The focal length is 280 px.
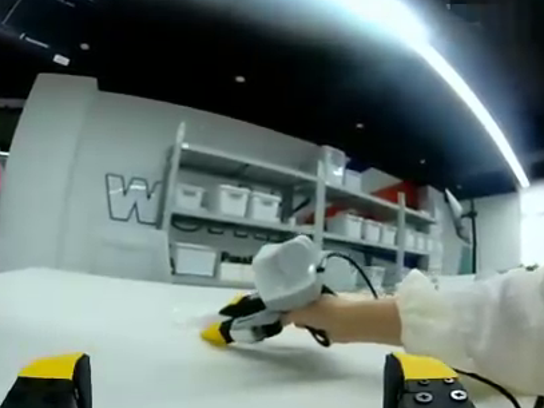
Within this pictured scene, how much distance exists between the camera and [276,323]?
11.88 inches

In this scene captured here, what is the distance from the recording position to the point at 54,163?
214.7 cm

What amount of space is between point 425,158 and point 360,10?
3.132 m

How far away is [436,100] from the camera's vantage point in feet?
9.632

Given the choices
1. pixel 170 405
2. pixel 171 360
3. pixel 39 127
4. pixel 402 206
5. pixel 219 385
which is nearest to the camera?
pixel 170 405

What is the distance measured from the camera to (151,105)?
2.999 metres

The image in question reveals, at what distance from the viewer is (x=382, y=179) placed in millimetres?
5004

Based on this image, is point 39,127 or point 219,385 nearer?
point 219,385

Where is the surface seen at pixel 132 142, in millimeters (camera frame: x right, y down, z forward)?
(-1500, -711, 2803)

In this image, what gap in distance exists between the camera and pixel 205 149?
2568mm

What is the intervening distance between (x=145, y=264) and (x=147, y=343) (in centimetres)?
116.2

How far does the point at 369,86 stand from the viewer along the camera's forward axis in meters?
2.895

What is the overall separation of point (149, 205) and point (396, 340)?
292.1cm

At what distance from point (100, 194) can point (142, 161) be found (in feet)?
1.924

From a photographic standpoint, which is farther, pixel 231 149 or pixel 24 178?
pixel 231 149

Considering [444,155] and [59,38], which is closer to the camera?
[59,38]

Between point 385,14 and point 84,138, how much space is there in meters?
3.168

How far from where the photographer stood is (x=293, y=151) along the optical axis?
3989 mm

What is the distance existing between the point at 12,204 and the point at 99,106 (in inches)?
56.90

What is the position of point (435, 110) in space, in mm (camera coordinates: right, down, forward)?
(2138, -1249, 3104)

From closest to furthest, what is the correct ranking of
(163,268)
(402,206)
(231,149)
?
(163,268)
(231,149)
(402,206)

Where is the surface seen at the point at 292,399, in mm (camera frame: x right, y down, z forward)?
(23, 167, 203)

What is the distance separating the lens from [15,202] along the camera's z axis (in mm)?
1857
